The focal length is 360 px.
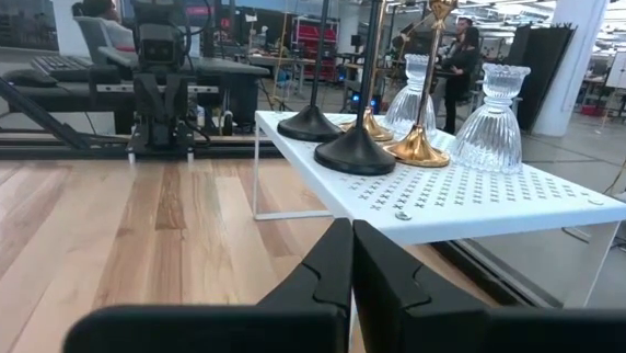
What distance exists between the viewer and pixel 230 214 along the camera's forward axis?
51.1 cm

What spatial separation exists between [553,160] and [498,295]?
420.4 cm

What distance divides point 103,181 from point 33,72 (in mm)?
592

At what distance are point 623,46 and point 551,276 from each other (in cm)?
596.6

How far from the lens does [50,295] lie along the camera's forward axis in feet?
1.076

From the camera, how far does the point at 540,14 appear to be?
191.52 inches

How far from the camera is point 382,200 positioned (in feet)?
0.741

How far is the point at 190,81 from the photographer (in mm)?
583

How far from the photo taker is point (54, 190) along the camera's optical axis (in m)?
0.526

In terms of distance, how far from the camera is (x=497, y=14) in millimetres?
4841

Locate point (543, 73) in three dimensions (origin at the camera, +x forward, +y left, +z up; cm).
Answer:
(506.2, -334.2, 148.4)

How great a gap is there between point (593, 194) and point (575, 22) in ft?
19.761

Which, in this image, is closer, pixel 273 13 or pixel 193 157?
pixel 193 157

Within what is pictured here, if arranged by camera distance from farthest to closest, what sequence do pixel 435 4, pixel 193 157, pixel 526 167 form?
pixel 193 157, pixel 526 167, pixel 435 4

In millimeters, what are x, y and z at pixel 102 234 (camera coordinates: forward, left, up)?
(433, 255, -70)

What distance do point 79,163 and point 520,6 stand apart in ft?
18.990

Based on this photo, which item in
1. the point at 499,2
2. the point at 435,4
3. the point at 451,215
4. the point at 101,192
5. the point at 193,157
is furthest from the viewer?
the point at 499,2

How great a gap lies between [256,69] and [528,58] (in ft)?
17.317

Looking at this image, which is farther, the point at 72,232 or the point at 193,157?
the point at 193,157

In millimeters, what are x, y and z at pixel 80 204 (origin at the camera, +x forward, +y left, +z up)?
(495, 322, -39)

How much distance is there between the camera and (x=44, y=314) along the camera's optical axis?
1.008 ft

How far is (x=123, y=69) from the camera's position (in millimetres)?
587

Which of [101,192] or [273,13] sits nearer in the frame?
[101,192]
